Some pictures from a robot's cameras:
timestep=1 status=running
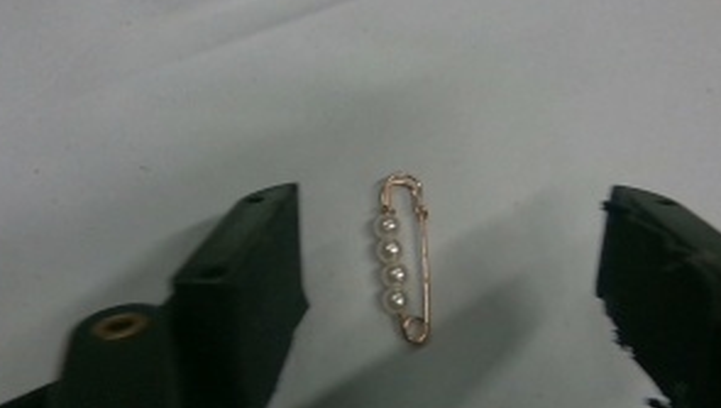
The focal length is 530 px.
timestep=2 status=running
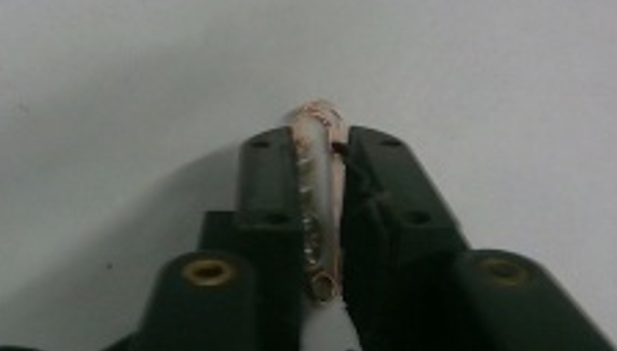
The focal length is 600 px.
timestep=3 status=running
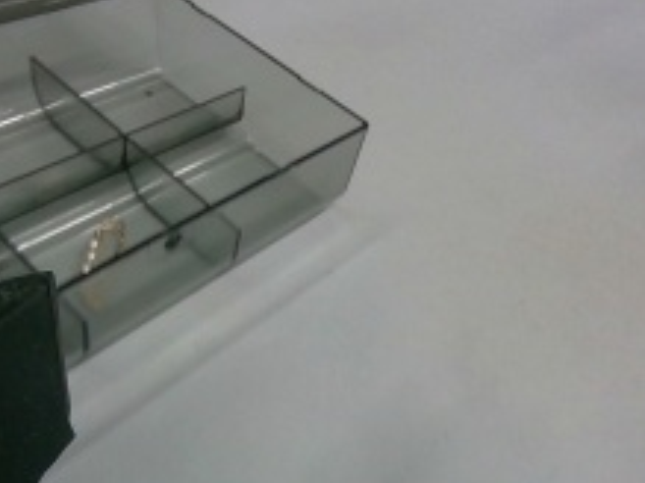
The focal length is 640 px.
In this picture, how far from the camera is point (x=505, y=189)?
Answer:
About 30.1 cm.
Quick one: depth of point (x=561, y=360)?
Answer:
Roughly 23.5 cm.
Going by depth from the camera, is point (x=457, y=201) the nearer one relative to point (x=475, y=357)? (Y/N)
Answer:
N
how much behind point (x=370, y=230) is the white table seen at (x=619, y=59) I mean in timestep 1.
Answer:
Around 2.9 cm, I think.
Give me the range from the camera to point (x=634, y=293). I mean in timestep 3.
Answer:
I'd estimate 27.0 cm.
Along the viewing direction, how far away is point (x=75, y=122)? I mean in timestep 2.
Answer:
10.9 cm from the camera.
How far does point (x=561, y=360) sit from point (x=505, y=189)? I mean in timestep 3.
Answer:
Straight line: 9.5 cm.
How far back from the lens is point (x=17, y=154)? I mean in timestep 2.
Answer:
That's 10.5 cm.
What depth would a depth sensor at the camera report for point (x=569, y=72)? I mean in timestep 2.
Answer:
Around 13.5 cm.
